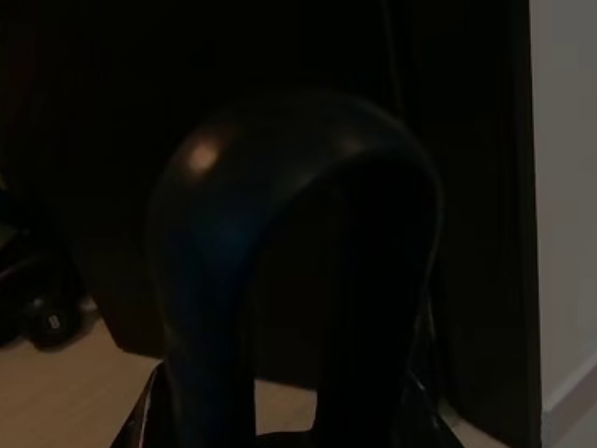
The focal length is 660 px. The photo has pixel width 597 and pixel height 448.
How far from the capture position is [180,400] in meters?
0.068

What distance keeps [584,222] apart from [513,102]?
0.865 ft

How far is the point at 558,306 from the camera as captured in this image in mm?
934

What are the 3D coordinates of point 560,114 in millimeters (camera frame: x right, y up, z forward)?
(293, 124, 784)

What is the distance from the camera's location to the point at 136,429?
79 millimetres

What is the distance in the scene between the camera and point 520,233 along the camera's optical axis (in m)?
0.820

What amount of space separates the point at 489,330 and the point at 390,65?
39.9cm

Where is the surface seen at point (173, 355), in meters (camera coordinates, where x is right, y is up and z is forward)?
(-0.013, -0.014, 0.067)

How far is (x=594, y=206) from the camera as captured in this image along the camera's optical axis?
0.908 m

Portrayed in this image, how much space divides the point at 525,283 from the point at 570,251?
9.6 cm

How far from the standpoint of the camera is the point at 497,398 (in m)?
1.002

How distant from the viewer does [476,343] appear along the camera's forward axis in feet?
3.157

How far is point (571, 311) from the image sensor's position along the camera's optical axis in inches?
38.01

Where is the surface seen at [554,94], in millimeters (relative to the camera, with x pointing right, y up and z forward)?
(278, 142, 760)

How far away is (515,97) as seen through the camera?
0.721 metres
